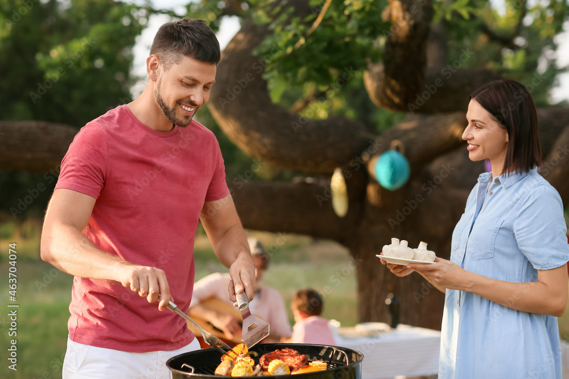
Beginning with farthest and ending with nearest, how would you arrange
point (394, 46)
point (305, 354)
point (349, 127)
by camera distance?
point (349, 127)
point (394, 46)
point (305, 354)

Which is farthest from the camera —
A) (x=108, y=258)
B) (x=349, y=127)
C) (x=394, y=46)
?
(x=349, y=127)

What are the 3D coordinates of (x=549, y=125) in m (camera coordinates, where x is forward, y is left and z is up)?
(5.84, -2.83, 0.69)

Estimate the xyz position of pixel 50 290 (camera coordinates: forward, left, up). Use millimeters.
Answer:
(14523, 6234, -2697)

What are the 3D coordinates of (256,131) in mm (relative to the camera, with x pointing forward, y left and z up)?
(5324, 275, 566)

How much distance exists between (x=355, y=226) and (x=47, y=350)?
514 centimetres

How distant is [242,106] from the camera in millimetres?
5328

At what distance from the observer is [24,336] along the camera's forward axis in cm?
920

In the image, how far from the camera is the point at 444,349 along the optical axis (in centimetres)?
229

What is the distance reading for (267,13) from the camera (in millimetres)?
5352

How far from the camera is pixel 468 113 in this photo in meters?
2.25

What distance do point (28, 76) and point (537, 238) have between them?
61.4 ft

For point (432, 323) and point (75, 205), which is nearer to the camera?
point (75, 205)

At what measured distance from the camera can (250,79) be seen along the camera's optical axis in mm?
5391

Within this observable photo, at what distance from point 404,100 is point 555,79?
10.1m

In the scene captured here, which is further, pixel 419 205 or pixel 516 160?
pixel 419 205

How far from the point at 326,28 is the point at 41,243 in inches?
135

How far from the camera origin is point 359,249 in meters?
6.17

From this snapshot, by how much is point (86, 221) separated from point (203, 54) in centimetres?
69

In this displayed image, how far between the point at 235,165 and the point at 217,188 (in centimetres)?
1656

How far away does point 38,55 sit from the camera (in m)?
6.67

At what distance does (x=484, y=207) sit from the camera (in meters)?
2.22
